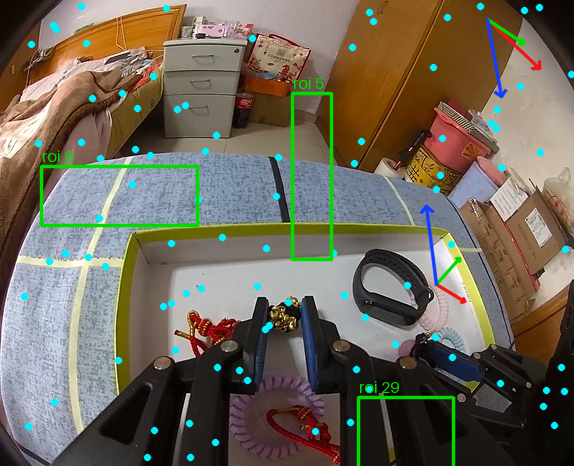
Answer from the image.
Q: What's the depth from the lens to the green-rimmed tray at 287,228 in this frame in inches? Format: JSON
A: {"answer_in": 5}
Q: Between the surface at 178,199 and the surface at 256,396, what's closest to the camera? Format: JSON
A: {"answer": "surface at 256,396"}
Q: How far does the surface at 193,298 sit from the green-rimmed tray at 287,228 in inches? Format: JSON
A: {"answer_in": 3}
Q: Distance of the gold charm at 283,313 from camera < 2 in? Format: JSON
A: {"answer": false}
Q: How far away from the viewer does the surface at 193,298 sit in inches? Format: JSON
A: {"answer_in": 5}
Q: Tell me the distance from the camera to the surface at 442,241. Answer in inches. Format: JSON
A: {"answer_in": 8}
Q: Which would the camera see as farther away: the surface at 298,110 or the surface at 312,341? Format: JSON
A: {"answer": "surface at 298,110"}
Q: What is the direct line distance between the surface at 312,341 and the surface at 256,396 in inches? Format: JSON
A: {"answer_in": 2}
